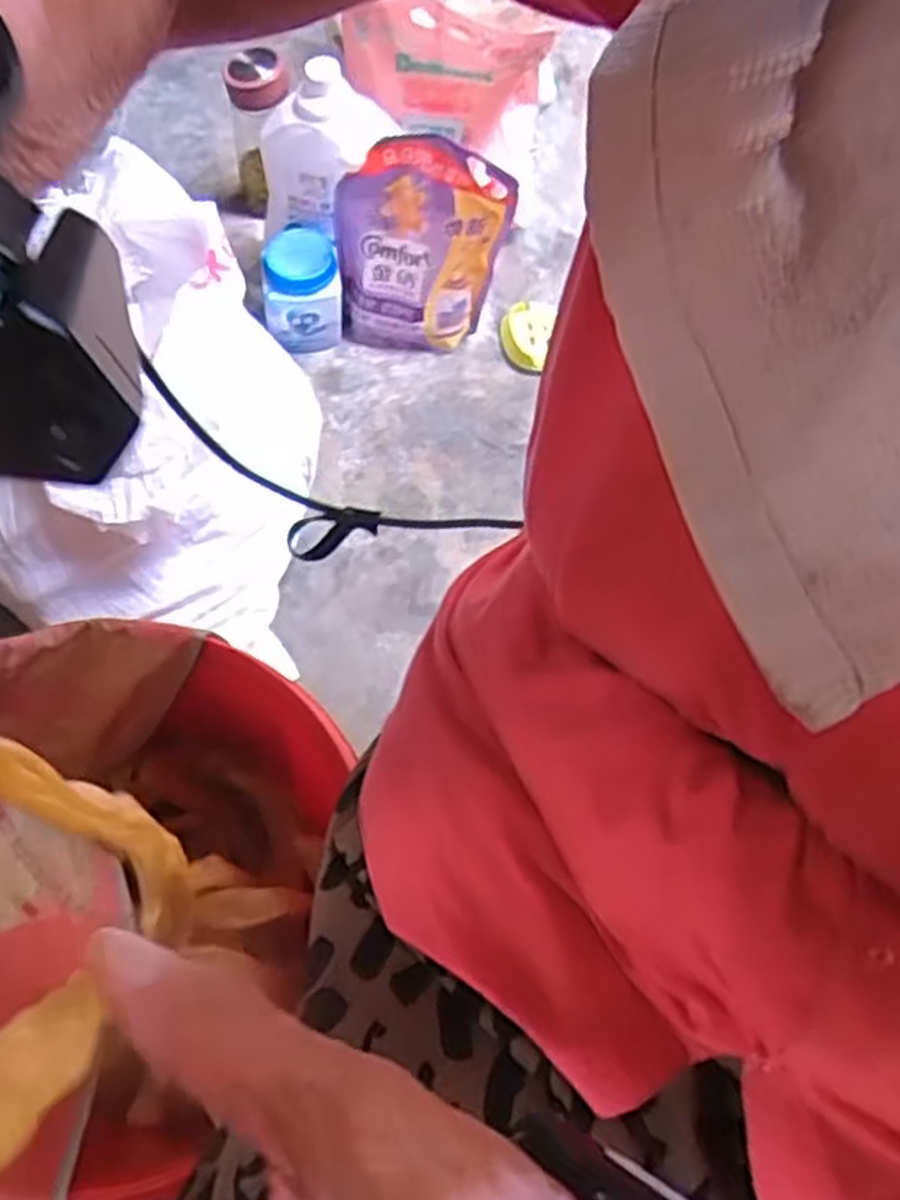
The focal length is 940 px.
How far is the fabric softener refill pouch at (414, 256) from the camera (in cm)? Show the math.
Edges: (422, 134), (422, 352)
Physical size: about 22.2 cm
Apparent size = 352 - 134 = 218 px
Distance from the camera = focal length * physical size / apparent size = 940 * 22.2 / 218 = 95.7 cm
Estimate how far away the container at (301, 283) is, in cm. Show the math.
Edges: (300, 226), (303, 355)
Physical size: about 13.9 cm
Apparent size = sqrt((303 - 300)^2 + (355 - 226)^2) = 129 px
Distance from the camera = focal length * physical size / apparent size = 940 * 13.9 / 129 = 101.3 cm
